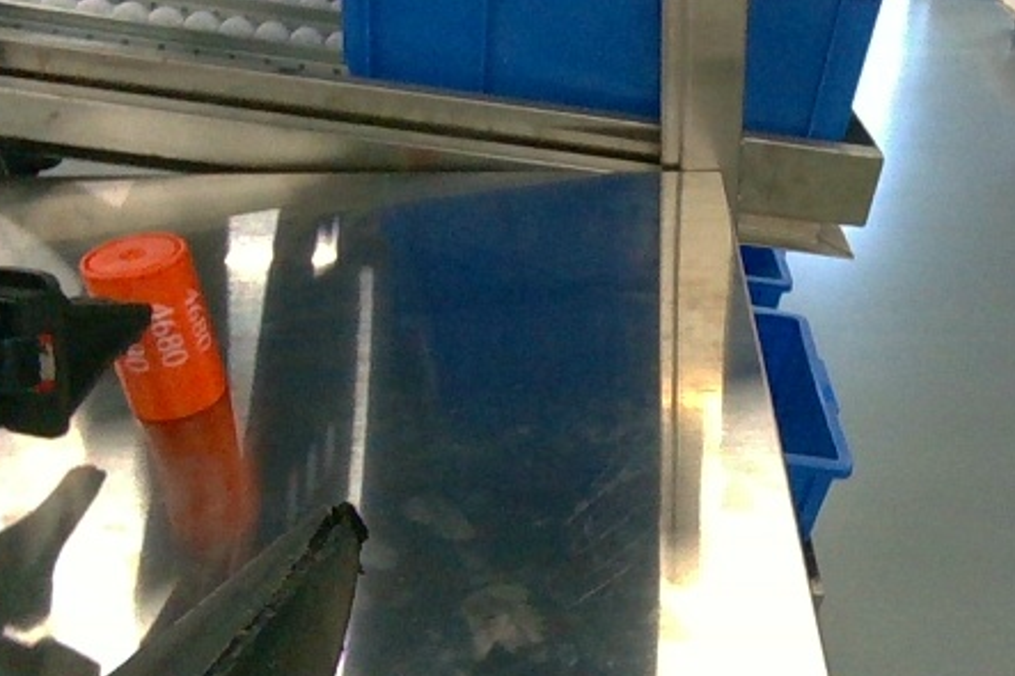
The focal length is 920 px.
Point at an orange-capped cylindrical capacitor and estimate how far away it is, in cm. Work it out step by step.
Pixel: (170, 372)
Edge pixels: (127, 237), (186, 416)
Apparent span = sqrt((186 - 127)**2 + (416 - 237)**2) = 188 px
Physical span ~ 9.2 cm
Depth = focal length * physical span / apparent span = 920 * 9.2 / 188 = 45.0 cm
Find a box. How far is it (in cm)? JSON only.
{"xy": [805, 409], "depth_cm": 122.1}
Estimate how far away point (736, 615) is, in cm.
35.6
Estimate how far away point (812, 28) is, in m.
0.78
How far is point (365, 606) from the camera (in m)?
0.36
